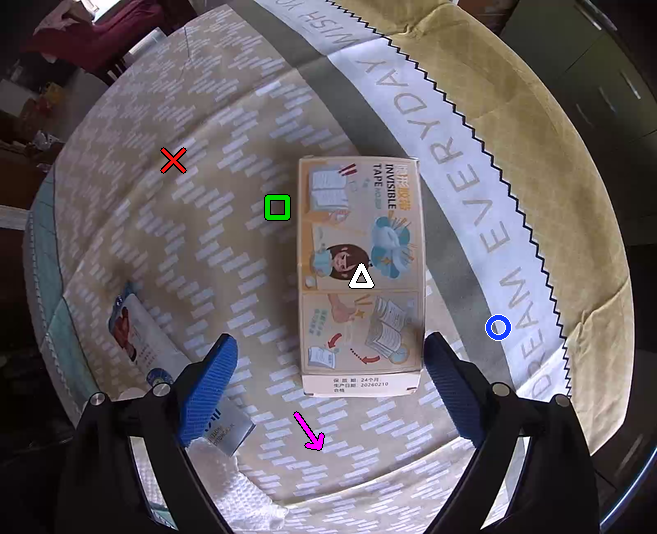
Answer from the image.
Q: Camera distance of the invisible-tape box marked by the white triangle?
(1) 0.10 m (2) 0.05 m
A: (1) 0.10 m
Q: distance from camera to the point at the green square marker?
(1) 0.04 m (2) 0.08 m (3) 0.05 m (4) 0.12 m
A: (4) 0.12 m
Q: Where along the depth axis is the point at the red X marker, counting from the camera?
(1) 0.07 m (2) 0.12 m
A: (2) 0.12 m
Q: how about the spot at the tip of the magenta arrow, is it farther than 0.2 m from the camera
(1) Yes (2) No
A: (2) No
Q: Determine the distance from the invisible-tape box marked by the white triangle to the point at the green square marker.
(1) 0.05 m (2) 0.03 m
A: (1) 0.05 m
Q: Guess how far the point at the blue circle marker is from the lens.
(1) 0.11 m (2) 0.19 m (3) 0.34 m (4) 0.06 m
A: (1) 0.11 m
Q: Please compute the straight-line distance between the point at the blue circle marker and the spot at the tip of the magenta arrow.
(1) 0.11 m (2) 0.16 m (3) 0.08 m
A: (1) 0.11 m
